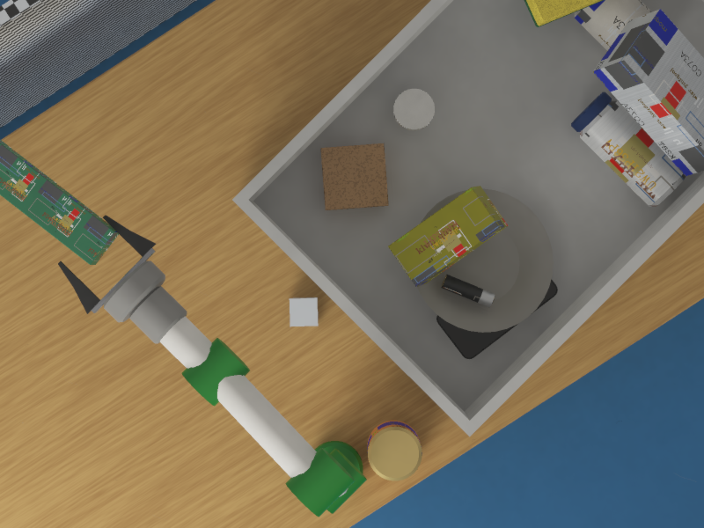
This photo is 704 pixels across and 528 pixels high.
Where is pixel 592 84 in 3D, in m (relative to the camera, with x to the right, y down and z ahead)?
(0.300, -0.225, 3.611)

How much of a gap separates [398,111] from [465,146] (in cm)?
10.7

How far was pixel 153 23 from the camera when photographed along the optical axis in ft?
14.138

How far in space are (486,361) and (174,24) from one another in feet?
3.287

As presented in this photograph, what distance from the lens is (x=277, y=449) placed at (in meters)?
3.260

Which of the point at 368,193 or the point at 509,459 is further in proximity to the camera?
the point at 509,459

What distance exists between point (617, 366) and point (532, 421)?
153 mm

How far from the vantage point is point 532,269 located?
3.594 meters

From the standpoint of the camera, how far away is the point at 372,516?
14.390ft

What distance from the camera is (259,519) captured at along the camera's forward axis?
3.621m

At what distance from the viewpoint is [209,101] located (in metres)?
3.614

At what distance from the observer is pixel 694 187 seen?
3.543m

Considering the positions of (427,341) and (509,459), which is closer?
(427,341)

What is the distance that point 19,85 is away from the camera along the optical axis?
4015 millimetres

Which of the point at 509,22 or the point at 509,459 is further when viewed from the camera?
the point at 509,459

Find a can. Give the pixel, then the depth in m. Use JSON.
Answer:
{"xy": [394, 451], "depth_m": 3.498}

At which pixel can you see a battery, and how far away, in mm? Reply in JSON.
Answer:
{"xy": [468, 290], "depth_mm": 3562}

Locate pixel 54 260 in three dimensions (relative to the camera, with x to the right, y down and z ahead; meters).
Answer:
(-0.373, -0.005, 3.617)

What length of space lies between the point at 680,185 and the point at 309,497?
69.2 centimetres
